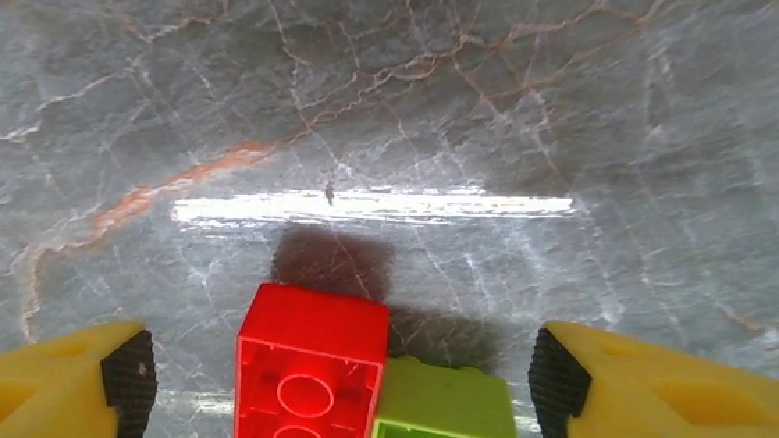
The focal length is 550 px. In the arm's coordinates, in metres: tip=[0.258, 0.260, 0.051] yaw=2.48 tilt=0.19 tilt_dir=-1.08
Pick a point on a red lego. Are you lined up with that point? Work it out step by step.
Red lego: at (306, 390)
Spot straight below the gripper: (369, 232)
Error right in the image ≈ -0.011 m
Error up in the image ≈ -0.030 m
Image right, in the arm's axes = (cos(yaw), sin(yaw)) = (cos(2.48), sin(2.48)) = (-0.789, 0.614)
Image up, in the arm's axes = (-sin(yaw), cos(yaw)) = (-0.614, -0.789)
Move = error right × image right + error up × image up = -0.011 × (-0.789, 0.614) + (-0.030) × (-0.614, -0.789) = (0.027, 0.017) m
Target = tip + move = (0.258, 0.260) + (0.027, 0.017) = (0.285, 0.277) m
Distance to move = √(0.027² + 0.017²) = 0.032 m
Lined up (within 0.02 m)? 0.032 ≥ 0.02, so no
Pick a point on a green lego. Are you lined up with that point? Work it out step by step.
Green lego: at (438, 424)
Spot straight below the gripper: (369, 232)
Error right in the image ≈ 0.019 m
Error up in the image ≈ -0.034 m
Image right, in the arm's axes = (cos(yaw), sin(yaw)) = (cos(2.48), sin(2.48)) = (-0.789, 0.614)
Image up, in the arm's axes = (-sin(yaw), cos(yaw)) = (-0.614, -0.789)
Move = error right × image right + error up × image up = 0.019 × (-0.789, 0.614) + (-0.034) × (-0.614, -0.789) = (0.006, 0.038) m
Target = tip + move = (0.258, 0.260) + (0.006, 0.038) = (0.264, 0.298) m
Distance to move = √(0.006² + 0.038²) = 0.038 m
Lined up (within 0.02 m)? 0.038 ≥ 0.02, so no
